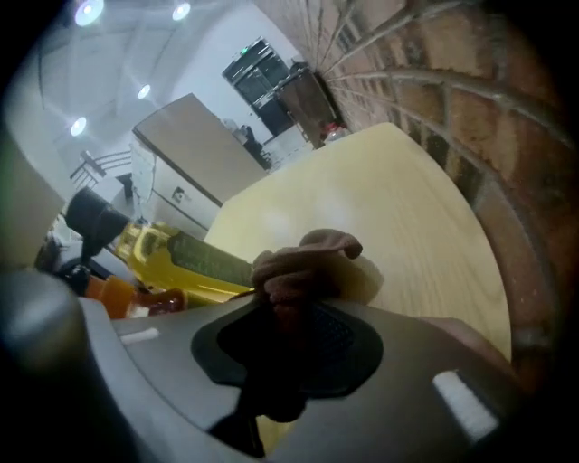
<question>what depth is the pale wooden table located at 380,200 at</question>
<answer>Relative to the camera, the pale wooden table located at 380,200 sits at a depth of 142 millimeters.</answer>
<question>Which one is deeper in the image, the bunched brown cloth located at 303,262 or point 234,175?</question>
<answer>Of point 234,175 and the bunched brown cloth located at 303,262, the more remote from the camera is point 234,175.</answer>
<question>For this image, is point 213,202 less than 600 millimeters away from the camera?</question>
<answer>No</answer>
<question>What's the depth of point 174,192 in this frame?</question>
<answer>The range from the camera to point 174,192 is 1402 millimeters.</answer>
